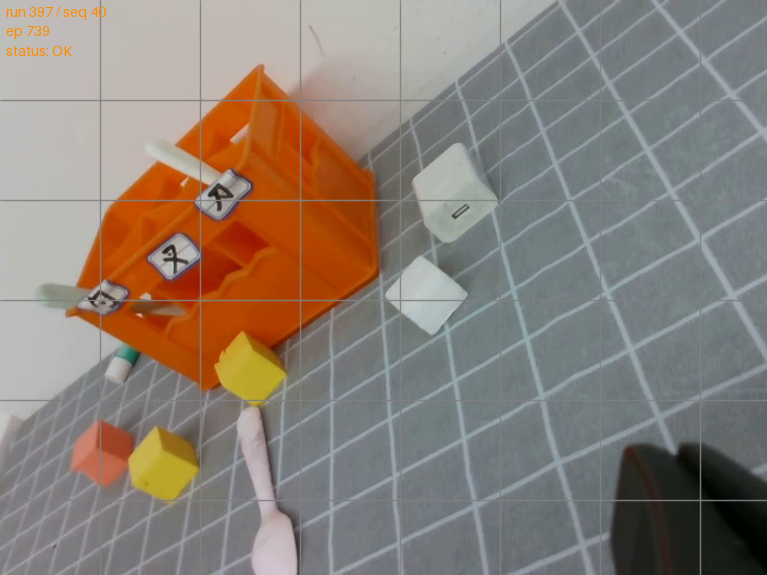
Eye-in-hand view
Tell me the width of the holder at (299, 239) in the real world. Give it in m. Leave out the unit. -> 0.228
